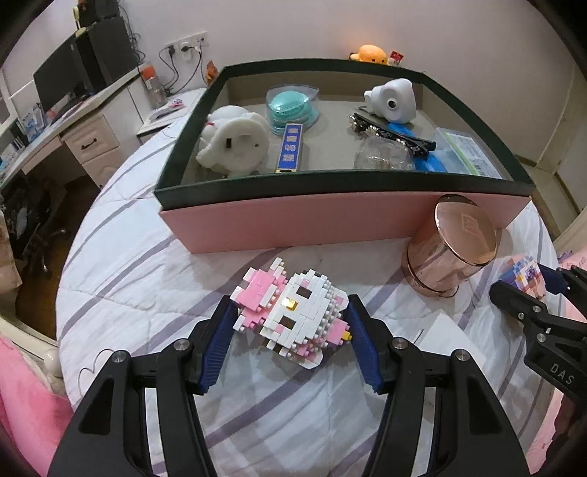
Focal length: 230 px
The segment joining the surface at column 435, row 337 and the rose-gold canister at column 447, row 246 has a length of 4.7 cm.
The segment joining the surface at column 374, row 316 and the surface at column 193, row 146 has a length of 16.3 cm.
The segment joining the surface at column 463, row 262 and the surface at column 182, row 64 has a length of 140.5 cm.
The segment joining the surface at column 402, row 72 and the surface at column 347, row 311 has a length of 32.3 cm.
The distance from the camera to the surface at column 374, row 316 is 11.9 cm.
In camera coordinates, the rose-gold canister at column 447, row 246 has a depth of 9.0 cm.
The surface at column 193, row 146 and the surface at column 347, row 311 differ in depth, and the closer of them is the surface at column 347, row 311.
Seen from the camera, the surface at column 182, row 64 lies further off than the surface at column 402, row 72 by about 62.8 cm.
